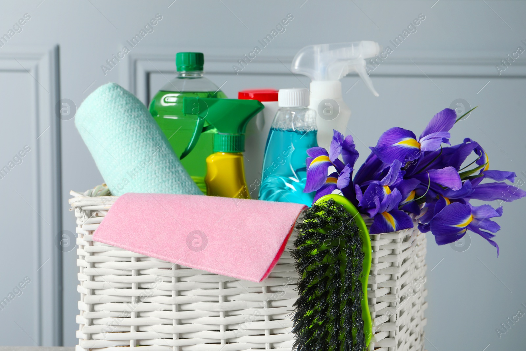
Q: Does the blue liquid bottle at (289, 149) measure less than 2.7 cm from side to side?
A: No.
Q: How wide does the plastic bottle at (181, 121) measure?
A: 8.9 cm.
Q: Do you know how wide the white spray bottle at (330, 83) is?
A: 9.4 cm.
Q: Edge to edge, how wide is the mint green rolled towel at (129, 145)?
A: 7.6 cm.
